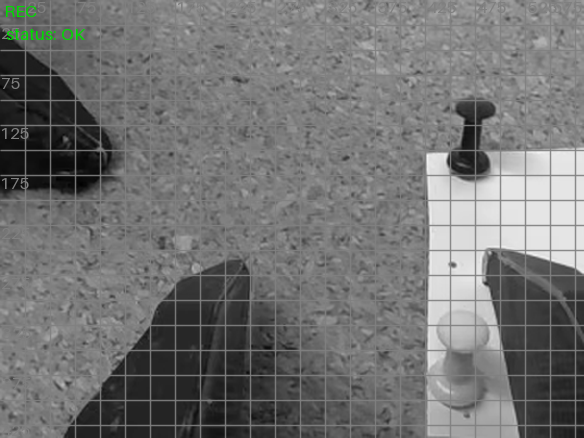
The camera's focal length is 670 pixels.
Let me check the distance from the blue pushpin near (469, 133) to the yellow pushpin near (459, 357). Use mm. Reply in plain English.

The distance separating the blue pushpin near (469, 133) and the yellow pushpin near (459, 357) is roughly 43mm.

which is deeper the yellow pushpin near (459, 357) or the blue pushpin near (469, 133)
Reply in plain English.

Of the yellow pushpin near (459, 357) and the blue pushpin near (469, 133), the one sitting further away is the blue pushpin.

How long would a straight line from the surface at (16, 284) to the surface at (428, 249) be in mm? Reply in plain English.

The 3D distance between the surface at (16, 284) and the surface at (428, 249) comes to 73mm.

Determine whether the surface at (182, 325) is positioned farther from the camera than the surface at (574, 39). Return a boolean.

False

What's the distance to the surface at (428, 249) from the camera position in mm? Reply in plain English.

The image puts the surface at (428, 249) at a depth of 113mm.

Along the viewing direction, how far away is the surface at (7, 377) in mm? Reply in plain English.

The distance from the camera to the surface at (7, 377) is 110mm.

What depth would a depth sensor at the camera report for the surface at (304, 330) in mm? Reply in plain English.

The distance between the lens and the surface at (304, 330) is 107mm.

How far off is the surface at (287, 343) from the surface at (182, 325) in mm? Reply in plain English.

The surface at (287, 343) lies at a distance from the surface at (182, 325) of about 24mm.

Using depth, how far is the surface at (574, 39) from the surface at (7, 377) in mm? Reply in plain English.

The segment joining the surface at (574, 39) and the surface at (7, 377) has a length of 127mm.

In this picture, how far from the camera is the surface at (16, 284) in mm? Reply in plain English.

From where the picture was taken, the surface at (16, 284) is about 121mm away.

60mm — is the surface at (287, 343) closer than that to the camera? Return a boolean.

False

